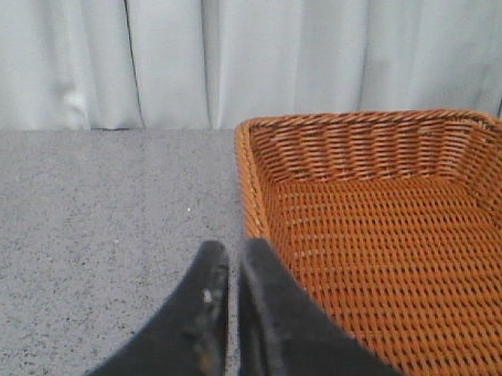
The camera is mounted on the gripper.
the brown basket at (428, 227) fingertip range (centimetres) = 35.0
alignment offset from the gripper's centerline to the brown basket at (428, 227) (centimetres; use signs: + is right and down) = 15.8, 13.6
